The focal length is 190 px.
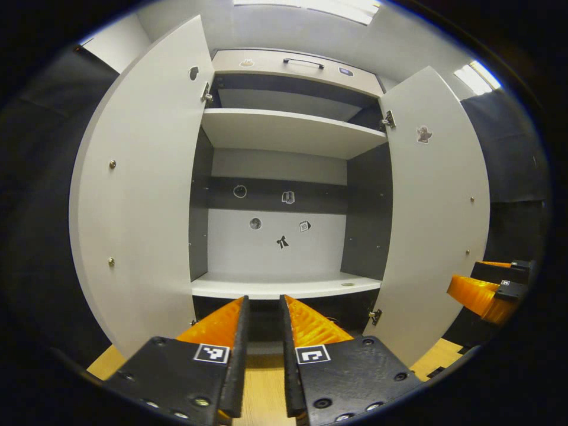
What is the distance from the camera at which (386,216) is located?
0.440 m

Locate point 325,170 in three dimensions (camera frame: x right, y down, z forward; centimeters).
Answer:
(15.4, -17.7, 66.3)

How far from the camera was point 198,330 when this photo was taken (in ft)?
0.267

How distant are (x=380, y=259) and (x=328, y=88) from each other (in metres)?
0.549

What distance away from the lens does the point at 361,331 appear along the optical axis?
0.445 meters

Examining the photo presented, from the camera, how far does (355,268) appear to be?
22.97 inches

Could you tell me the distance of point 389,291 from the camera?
375 millimetres

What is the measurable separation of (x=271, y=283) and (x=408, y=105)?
62.4cm

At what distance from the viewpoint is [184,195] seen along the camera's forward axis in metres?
0.308

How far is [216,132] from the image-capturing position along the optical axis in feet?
1.426

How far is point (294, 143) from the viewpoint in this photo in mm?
530

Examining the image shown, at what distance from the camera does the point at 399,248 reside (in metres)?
0.366

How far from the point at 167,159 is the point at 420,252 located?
0.482m

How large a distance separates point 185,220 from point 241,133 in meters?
0.296

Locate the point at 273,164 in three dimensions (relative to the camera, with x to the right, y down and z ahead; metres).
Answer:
(-0.034, -0.189, 0.625)

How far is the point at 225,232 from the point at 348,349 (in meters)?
0.589

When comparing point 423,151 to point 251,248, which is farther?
point 251,248

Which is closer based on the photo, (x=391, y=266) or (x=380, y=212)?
(x=391, y=266)

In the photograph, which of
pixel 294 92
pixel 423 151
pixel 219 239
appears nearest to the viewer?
pixel 423 151

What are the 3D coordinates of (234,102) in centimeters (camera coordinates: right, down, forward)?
(-14.9, -40.3, 49.1)

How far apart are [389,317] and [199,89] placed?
719 millimetres

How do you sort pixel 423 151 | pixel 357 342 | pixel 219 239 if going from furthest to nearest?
1. pixel 219 239
2. pixel 423 151
3. pixel 357 342

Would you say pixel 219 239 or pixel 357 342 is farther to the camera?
pixel 219 239
